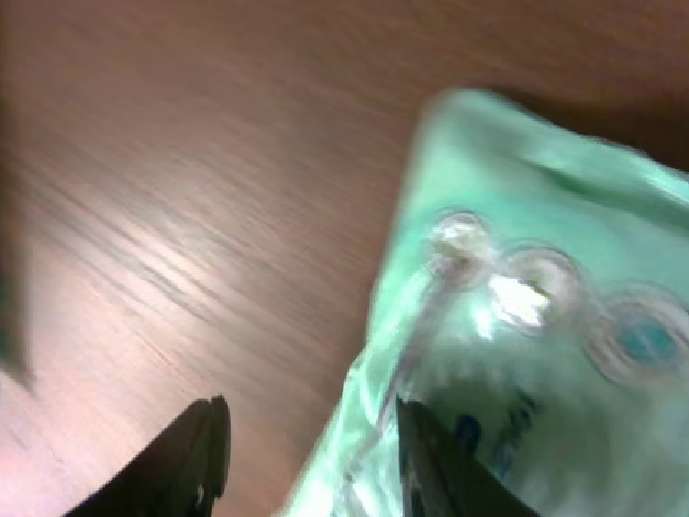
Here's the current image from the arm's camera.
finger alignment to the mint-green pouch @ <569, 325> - 0.052 metres to the right, 0.021 metres up
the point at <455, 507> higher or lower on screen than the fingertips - lower
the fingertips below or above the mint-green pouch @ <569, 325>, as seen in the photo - below
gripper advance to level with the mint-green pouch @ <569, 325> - 0.006 metres
